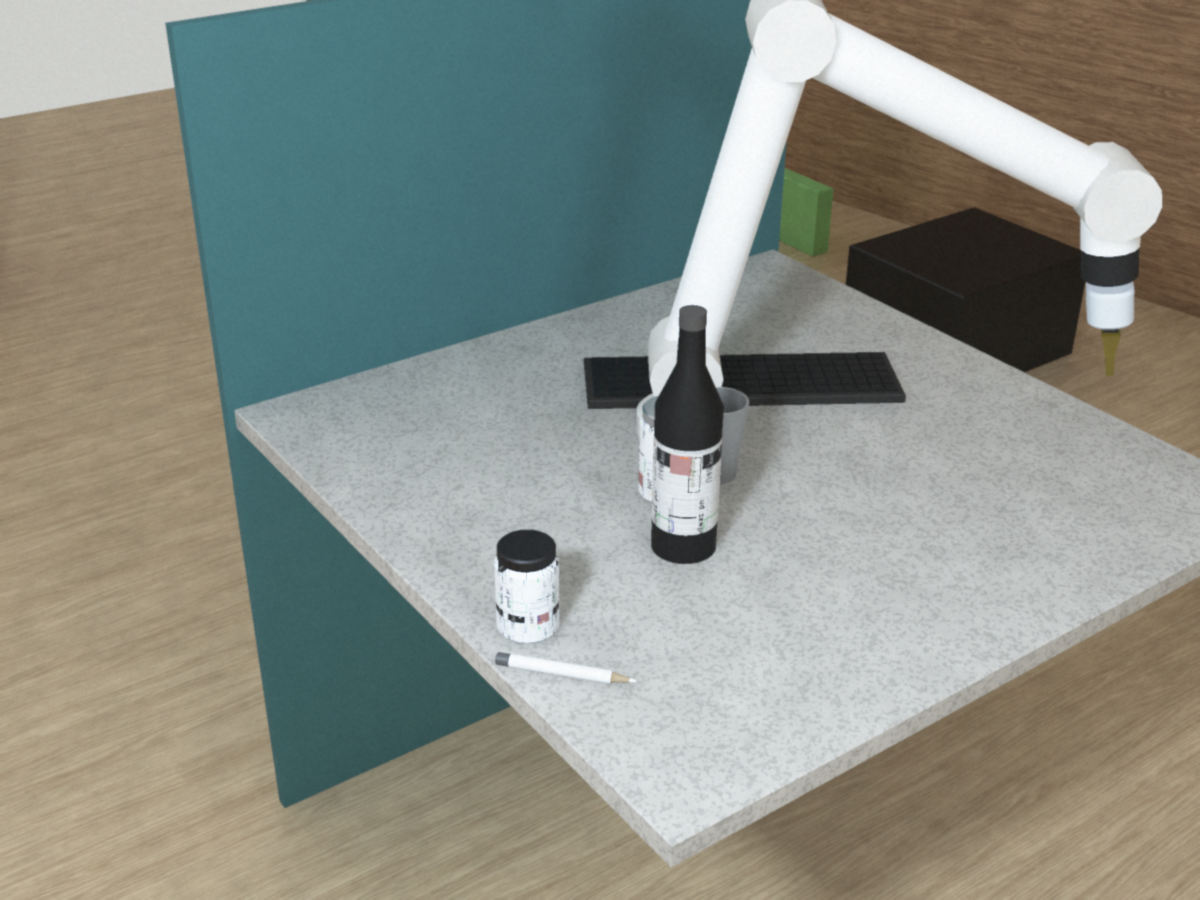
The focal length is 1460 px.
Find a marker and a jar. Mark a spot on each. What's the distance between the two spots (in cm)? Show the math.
Marker: pixel (560, 668), depth ~ 148.9 cm
Jar: pixel (527, 586), depth ~ 149.7 cm
Difference across the image ~ 9.0 cm
Depth difference = 149.7 - 148.9 = 0.8 cm
Distance = sqrt(difference across the image**2 + depth difference**2) = sqrt(9.0**2 + 0.8**2) = 9.0 cm
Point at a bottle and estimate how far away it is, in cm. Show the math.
Position in the image: (687, 451)
Opposite edges: (654, 433), (721, 435)
Span in the image = sqrt((721 - 654)**2 + (435 - 433)**2) = 67 px
Physical span ~ 7.3 cm
Depth = focal length * physical span / span in the image = 1460 * 7.3 / 67 = 159.1 cm
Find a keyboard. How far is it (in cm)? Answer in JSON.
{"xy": [759, 379], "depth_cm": 201.9}
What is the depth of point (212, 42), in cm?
173.8
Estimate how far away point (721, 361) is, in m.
2.066
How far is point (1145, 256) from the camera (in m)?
3.956
